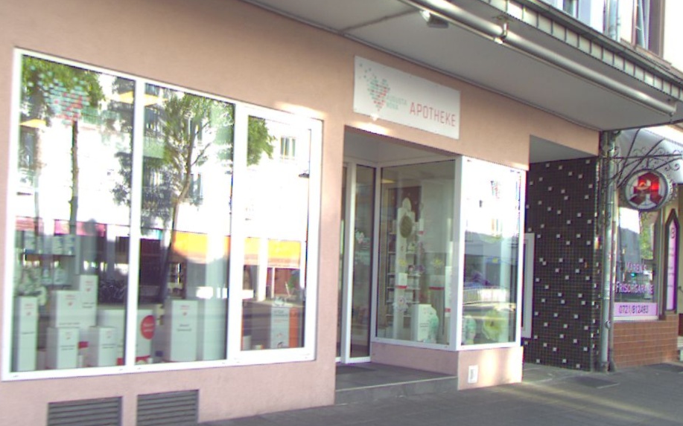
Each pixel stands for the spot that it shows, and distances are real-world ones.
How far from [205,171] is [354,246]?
360cm

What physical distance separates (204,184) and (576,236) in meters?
7.50

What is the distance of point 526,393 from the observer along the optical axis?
891 centimetres

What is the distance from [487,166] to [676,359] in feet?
19.1

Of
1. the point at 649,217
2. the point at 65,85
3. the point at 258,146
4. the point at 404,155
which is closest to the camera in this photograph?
the point at 65,85

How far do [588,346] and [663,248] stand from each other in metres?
3.22

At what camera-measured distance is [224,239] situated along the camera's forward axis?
6414 millimetres

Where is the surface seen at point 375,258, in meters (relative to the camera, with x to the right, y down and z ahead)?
(0.40, 0.58, 9.84)

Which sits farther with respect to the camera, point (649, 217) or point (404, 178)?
point (649, 217)

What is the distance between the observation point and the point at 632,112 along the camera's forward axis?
36.9 ft

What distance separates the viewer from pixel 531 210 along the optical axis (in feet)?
41.4

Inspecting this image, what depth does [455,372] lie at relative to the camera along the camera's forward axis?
895 centimetres

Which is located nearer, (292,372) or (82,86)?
(82,86)

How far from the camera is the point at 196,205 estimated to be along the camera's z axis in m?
6.34

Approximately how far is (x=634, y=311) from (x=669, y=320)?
1.25 m

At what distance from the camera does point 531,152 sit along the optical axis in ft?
33.9

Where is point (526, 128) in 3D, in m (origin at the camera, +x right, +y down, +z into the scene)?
(2.35, -1.03, 10.27)

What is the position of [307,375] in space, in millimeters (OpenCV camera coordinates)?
(-322, 1474, 6944)

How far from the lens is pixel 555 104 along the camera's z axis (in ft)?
35.2

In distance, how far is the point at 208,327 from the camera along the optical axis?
246 inches

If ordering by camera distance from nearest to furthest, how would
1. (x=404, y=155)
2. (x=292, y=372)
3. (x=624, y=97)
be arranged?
1. (x=292, y=372)
2. (x=404, y=155)
3. (x=624, y=97)

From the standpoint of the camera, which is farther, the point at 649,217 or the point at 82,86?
the point at 649,217

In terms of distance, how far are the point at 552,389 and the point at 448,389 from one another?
1579 mm
